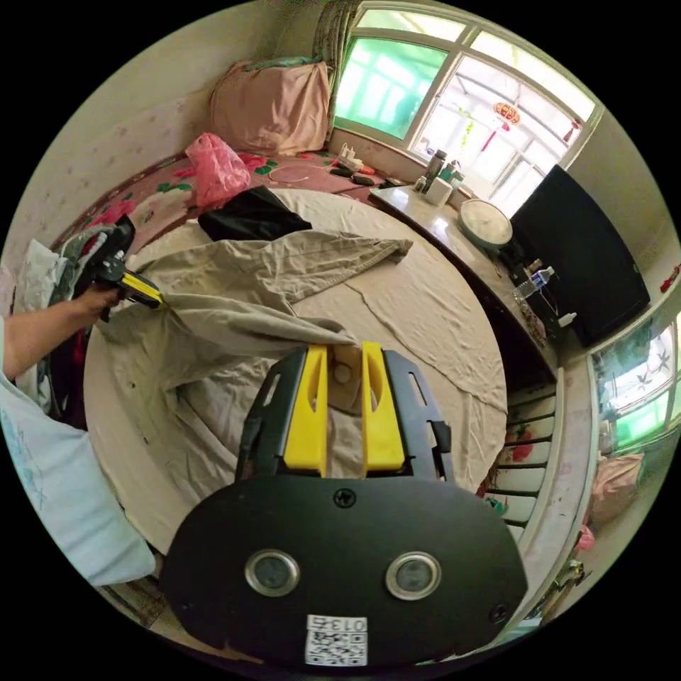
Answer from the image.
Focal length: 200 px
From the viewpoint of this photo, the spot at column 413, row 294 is 21 in away.
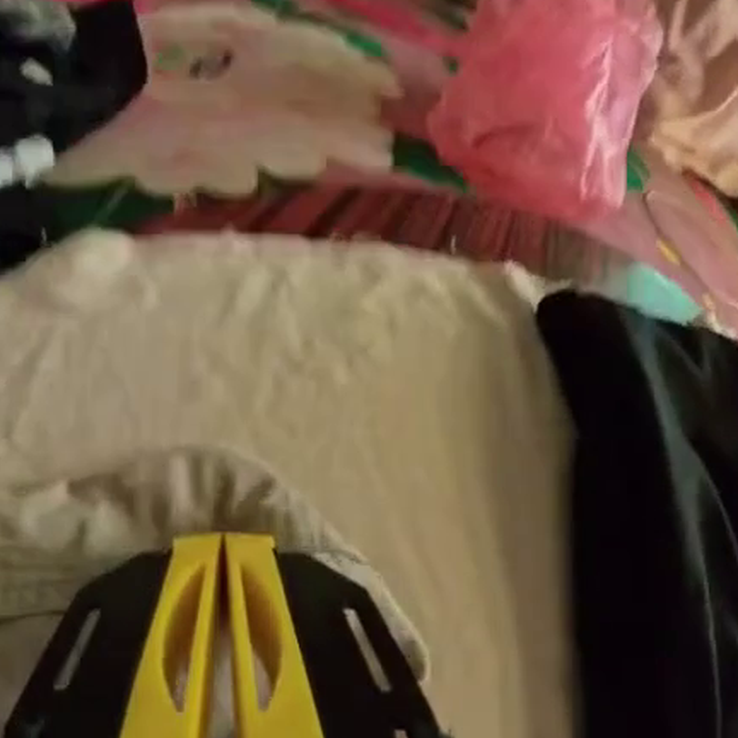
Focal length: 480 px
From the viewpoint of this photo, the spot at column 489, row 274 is 11 in away.
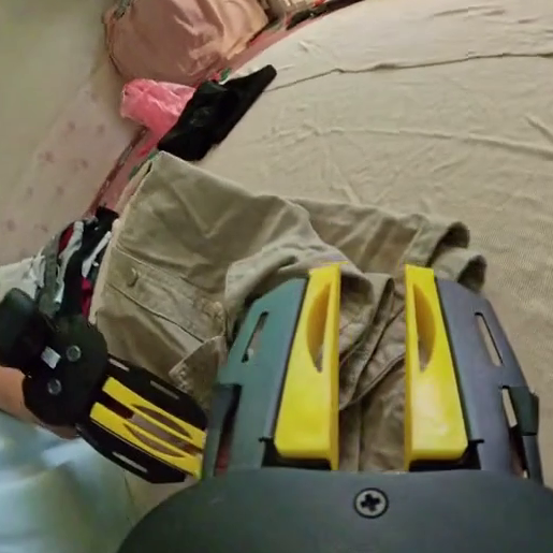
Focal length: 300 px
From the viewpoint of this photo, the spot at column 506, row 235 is 7 in away.
